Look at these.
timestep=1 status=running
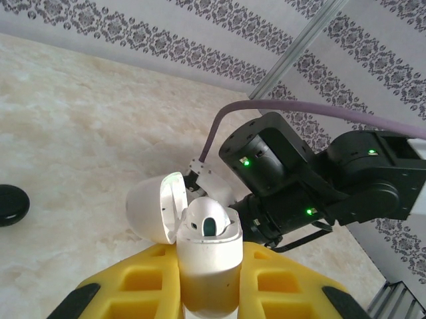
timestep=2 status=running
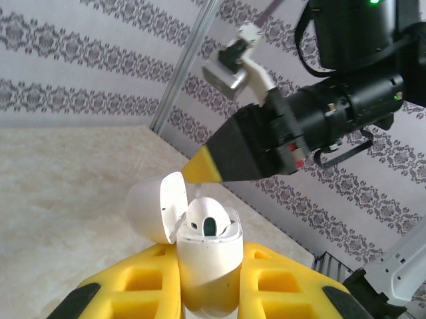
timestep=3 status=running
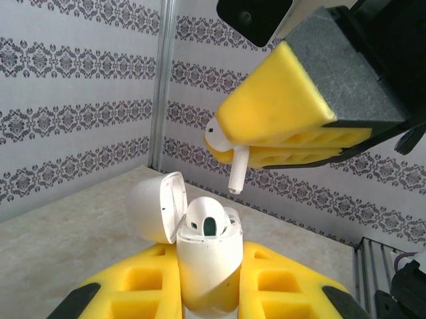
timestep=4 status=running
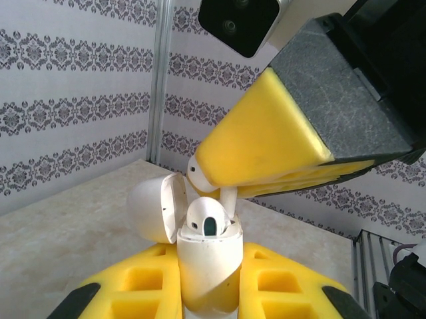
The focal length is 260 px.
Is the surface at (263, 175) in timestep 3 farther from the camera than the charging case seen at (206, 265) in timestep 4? Yes.
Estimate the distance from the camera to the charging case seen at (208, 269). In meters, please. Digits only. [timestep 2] 0.071
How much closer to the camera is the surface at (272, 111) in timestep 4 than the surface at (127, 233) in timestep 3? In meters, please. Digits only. 0.512
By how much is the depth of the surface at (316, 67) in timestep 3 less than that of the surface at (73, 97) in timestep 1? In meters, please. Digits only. 0.367
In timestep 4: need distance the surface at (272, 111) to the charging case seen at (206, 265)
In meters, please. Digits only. 0.049
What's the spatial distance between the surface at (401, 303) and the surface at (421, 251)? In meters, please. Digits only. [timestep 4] 0.110
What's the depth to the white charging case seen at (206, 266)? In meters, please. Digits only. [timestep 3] 0.071
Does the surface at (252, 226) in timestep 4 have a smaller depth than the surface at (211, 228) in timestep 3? No.
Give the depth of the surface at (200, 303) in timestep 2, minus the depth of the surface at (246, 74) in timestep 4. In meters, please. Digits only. -0.686
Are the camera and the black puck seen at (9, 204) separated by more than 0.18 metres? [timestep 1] Yes.
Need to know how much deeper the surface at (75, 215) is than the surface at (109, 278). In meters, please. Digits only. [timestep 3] 0.556
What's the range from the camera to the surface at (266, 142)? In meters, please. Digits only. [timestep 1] 0.241
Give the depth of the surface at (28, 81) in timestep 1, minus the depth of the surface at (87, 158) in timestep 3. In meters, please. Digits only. -0.307
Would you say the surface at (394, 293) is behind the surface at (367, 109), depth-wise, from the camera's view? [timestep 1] No.
